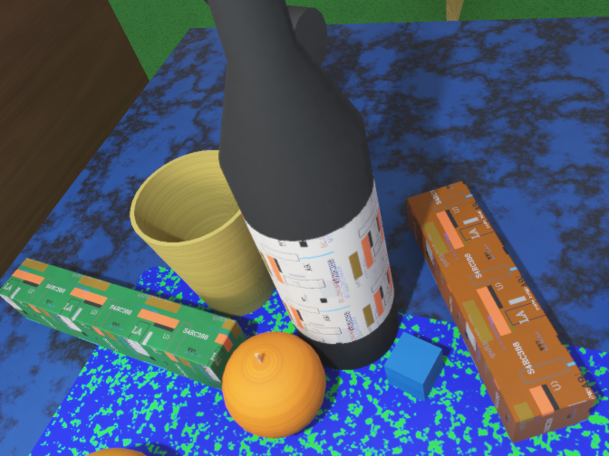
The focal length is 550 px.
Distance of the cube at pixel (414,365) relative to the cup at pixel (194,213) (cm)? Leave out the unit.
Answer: 20.6
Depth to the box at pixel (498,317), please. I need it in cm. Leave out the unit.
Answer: 35.4
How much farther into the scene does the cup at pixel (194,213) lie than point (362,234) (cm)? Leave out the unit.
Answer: 14.3
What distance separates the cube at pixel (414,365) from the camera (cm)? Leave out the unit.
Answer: 35.5
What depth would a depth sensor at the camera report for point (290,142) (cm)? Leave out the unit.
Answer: 24.4
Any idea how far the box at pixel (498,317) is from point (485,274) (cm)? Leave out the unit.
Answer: 3.4
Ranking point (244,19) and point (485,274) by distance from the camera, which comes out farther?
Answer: point (485,274)
